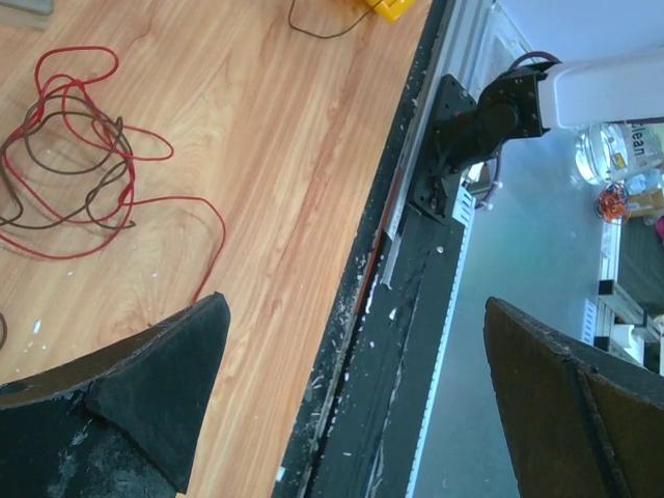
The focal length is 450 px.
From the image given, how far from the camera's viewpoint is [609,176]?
0.772m

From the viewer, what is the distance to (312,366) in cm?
41.4

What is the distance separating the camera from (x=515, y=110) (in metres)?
0.441

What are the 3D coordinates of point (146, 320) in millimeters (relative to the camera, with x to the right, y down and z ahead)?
(-134, 52, 333)

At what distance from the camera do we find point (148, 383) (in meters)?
0.095

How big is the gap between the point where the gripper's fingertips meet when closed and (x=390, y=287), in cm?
33.7

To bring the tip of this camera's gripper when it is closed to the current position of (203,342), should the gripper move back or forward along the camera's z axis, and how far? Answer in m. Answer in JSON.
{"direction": "back", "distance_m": 0.022}

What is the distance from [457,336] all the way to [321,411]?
0.670 feet

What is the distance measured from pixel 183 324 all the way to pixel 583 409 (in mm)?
91

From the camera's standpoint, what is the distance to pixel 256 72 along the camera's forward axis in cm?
41.5

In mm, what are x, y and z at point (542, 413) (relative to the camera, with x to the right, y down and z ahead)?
(48, 38, 100)

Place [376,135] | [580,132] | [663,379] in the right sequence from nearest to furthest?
1. [663,379]
2. [376,135]
3. [580,132]

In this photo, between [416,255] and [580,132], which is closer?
[416,255]

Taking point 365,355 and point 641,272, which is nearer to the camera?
point 365,355

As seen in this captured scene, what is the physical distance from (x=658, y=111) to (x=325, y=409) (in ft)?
1.302

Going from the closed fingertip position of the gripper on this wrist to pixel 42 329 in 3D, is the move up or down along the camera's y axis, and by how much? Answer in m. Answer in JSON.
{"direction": "down", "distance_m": 0.033}

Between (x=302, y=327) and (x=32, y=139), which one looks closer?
(x=32, y=139)

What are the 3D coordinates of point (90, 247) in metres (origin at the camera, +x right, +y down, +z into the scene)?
(-0.165, -0.001, 0.317)

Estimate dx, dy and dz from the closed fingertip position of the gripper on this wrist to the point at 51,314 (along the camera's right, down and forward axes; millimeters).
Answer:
(-189, 24, 150)

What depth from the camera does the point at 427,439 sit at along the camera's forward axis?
485mm

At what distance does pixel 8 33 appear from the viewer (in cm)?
30.3

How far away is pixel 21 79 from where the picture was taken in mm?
304

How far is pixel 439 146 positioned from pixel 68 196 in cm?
38.9

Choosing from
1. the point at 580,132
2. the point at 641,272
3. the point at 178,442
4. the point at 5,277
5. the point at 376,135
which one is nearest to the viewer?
the point at 178,442

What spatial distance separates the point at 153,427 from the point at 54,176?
272mm

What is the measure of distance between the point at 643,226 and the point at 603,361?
3936mm

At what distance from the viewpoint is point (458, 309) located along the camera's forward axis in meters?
0.541
